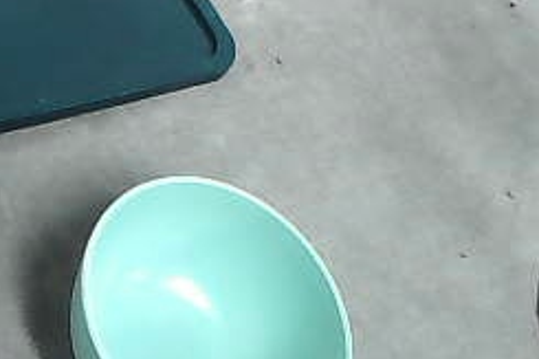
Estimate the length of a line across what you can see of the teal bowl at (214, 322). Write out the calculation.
True size: about 11.9 cm
Edges: (69, 324), (348, 324)
Size in the image = 348 - 69 = 279 px
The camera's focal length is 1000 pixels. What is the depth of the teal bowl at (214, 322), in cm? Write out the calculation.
Distance from the camera = focal length * true size / size in the image = 1000 * 11.9 / 279 = 42.7 cm
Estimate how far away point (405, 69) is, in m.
0.652
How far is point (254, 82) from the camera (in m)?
0.578
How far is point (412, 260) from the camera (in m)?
0.541
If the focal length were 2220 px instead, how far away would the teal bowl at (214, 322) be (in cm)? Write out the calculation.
Distance from the camera = focal length * true size / size in the image = 2220 * 11.9 / 279 = 94.7 cm
